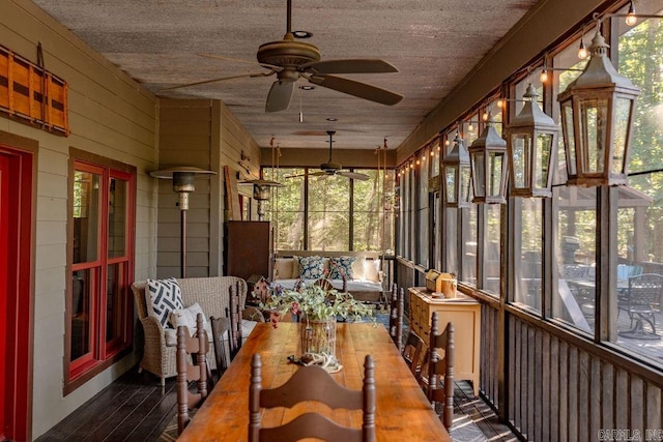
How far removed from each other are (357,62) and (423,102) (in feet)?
13.8

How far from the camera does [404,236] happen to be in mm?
10625

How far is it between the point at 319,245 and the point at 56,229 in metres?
7.59

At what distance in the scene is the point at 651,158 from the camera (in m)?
2.52

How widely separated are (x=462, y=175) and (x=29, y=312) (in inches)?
126

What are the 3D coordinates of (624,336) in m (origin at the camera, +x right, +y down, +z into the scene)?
(1.43, 0.57, 2.74)

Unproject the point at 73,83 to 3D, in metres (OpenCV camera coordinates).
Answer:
(-2.04, -1.09, 4.43)

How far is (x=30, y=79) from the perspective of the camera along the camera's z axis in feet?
12.2

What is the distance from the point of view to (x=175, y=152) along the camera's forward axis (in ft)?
21.6

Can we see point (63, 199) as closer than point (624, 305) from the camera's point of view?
No

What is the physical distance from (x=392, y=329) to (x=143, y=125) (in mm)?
3711

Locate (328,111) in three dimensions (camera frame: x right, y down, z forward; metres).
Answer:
(-0.03, -1.48, 7.55)

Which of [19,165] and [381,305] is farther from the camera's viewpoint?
[381,305]

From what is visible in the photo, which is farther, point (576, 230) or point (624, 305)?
point (576, 230)

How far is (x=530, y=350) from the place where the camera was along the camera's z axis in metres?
3.89

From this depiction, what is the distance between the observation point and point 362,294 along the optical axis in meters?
9.40

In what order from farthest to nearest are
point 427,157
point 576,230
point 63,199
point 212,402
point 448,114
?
point 427,157, point 448,114, point 63,199, point 576,230, point 212,402

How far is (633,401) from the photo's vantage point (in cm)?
256

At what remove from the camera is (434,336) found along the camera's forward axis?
2.97m

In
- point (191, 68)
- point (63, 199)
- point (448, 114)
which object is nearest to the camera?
point (63, 199)

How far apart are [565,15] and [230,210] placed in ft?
16.2

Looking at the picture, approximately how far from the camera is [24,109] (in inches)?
142

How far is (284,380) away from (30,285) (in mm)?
2111
